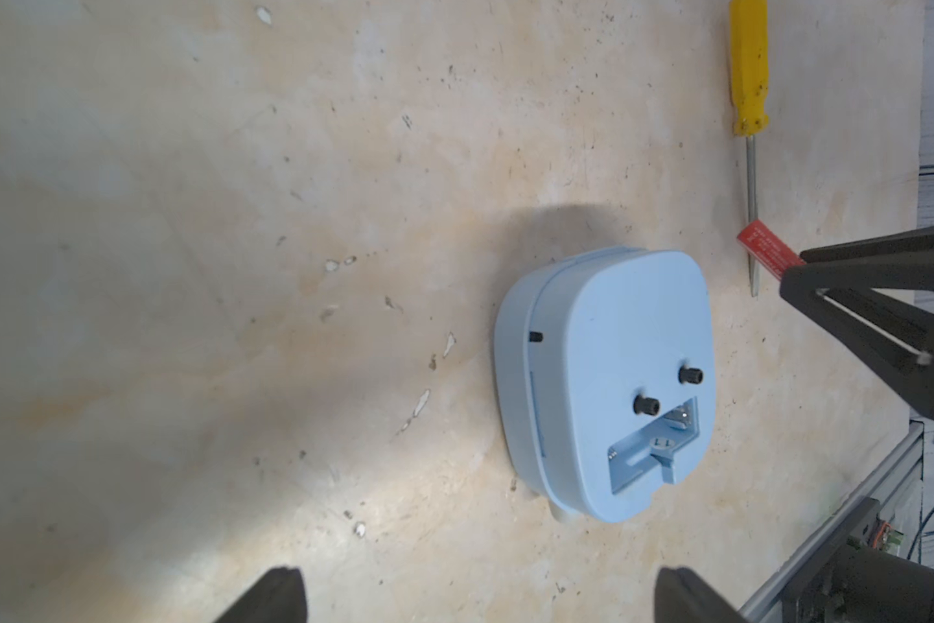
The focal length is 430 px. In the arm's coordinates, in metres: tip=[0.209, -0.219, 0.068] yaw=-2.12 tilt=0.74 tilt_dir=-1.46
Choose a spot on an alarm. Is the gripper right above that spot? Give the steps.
Alarm: at (605, 339)
Going straight down, the gripper lands at: (365, 494)
Gap right in the picture ~ 0.067 m
Gap up in the picture ~ 0.046 m
Picture right, in the arm's axes = (cos(yaw), sin(yaw)) = (cos(-2.12), sin(-2.12)) = (-0.522, -0.853)
Picture up, in the arm's axes = (-sin(yaw), cos(yaw)) = (0.853, -0.522)
Move = gap right * picture right + gap up * picture up = 0.067 * (-0.522, -0.853) + 0.046 * (0.853, -0.522) = (0.004, -0.081) m
Goal = tip + move = (0.209, -0.219) + (0.004, -0.081) = (0.213, -0.300) m
Distance to move = sqrt(0.004**2 + (-0.081)**2) = 0.081 m
Lined up (within 0.02 m)? 0.081 >= 0.02, so no
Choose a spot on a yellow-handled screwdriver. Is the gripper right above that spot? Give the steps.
Yellow-handled screwdriver: at (748, 57)
Going straight down, the gripper lands at: (365, 494)
Gap right in the picture ~ 0.212 m
Gap up in the picture ~ 0.182 m
Picture right, in the arm's axes = (cos(yaw), sin(yaw)) = (cos(-2.12), sin(-2.12)) = (-0.522, -0.853)
Picture up, in the arm's axes = (-sin(yaw), cos(yaw)) = (0.853, -0.522)
Move = gap right * picture right + gap up * picture up = 0.212 * (-0.522, -0.853) + 0.182 * (0.853, -0.522) = (0.045, -0.276) m
Goal = tip + move = (0.209, -0.219) + (0.045, -0.276) = (0.254, -0.495) m
Distance to move = sqrt(0.045**2 + (-0.276)**2) = 0.280 m
Lined up (within 0.02 m)? 0.280 >= 0.02, so no
